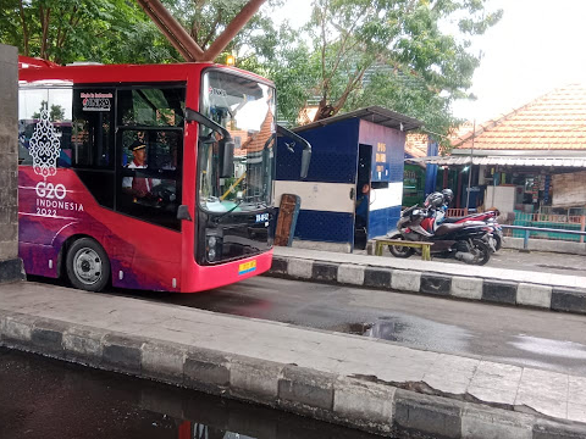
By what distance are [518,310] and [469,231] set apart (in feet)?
10.2

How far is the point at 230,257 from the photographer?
23.5 ft

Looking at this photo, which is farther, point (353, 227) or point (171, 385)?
point (353, 227)

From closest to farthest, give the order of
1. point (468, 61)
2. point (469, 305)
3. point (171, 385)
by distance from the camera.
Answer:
point (171, 385)
point (469, 305)
point (468, 61)

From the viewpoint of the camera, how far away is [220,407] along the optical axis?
448cm

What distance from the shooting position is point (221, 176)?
21.3 ft

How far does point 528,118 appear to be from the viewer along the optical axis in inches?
629

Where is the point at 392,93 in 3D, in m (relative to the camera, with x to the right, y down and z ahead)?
(2.37, -3.02, 13.74)

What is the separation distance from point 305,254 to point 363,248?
244 centimetres

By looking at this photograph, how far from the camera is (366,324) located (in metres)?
6.82

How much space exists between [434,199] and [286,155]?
309cm

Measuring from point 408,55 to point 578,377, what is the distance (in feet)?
29.9

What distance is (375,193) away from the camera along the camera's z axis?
41.1ft

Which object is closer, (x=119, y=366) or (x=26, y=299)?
(x=119, y=366)

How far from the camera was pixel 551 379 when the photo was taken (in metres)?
4.60

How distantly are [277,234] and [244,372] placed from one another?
666 cm

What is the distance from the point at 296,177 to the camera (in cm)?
1148

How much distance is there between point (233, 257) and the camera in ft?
23.7

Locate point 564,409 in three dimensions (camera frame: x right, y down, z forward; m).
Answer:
(1.87, 1.31, 4.04)

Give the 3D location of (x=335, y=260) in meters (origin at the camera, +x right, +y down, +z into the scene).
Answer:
(0.71, 0.70, 9.73)

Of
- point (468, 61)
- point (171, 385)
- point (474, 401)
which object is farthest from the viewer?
point (468, 61)

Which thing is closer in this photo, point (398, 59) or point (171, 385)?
point (171, 385)

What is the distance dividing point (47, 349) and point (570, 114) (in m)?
14.8
